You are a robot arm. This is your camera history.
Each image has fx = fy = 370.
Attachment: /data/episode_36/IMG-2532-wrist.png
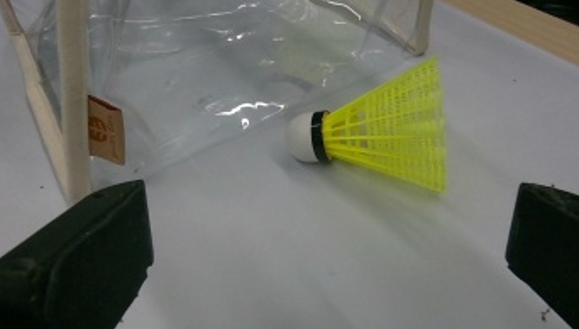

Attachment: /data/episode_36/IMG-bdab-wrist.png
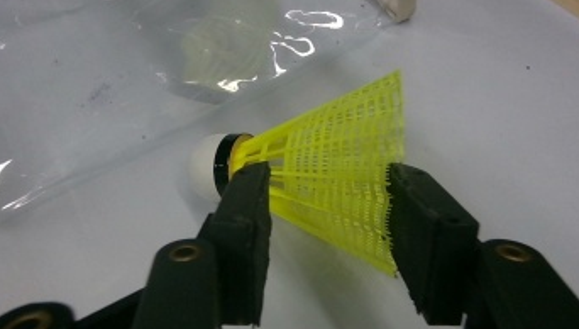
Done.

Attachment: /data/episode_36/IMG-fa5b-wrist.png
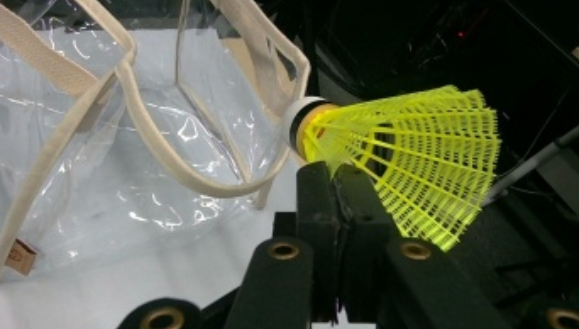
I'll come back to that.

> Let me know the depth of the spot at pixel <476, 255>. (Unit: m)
About 1.34 m.
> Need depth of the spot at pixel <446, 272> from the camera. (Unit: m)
About 0.06 m.
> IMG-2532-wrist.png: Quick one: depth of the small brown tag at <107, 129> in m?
About 0.17 m.
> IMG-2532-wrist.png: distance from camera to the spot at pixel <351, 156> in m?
About 0.18 m.
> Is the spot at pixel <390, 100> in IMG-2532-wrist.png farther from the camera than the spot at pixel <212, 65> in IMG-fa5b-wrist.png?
No.
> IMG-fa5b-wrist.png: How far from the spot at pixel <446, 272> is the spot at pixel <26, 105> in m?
About 0.43 m.
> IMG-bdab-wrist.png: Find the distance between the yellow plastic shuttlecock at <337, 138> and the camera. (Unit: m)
About 0.09 m.
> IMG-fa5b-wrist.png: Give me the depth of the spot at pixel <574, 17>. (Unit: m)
About 1.30 m.
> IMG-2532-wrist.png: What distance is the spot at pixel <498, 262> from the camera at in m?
About 0.16 m.
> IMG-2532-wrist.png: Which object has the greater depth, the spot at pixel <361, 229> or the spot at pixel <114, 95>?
The spot at pixel <114, 95>.
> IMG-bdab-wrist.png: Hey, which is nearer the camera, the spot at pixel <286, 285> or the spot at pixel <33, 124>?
The spot at pixel <286, 285>.
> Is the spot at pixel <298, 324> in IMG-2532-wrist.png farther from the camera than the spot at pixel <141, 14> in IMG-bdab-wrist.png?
No.
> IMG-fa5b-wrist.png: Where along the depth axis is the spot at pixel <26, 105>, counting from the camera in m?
About 0.38 m.
